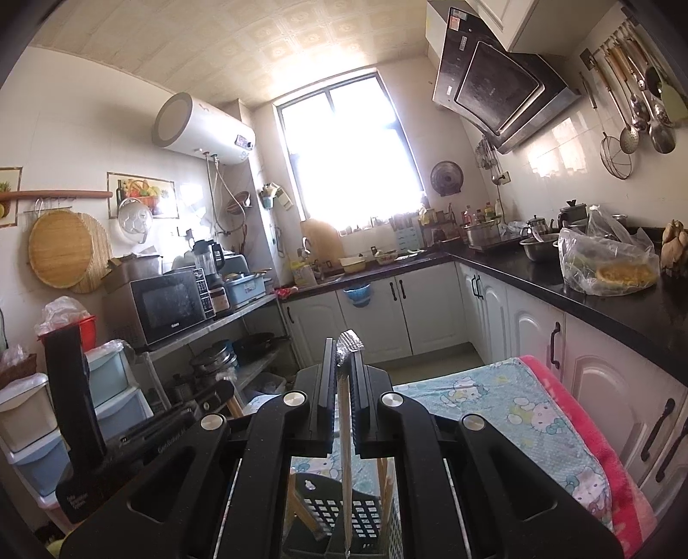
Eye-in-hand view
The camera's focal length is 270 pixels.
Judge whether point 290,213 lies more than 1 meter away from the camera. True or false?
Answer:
True
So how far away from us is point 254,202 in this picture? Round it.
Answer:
208 centimeters
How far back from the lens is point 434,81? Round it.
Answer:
186 centimeters
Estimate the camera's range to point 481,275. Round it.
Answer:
110 centimeters
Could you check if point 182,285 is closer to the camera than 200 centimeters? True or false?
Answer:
True
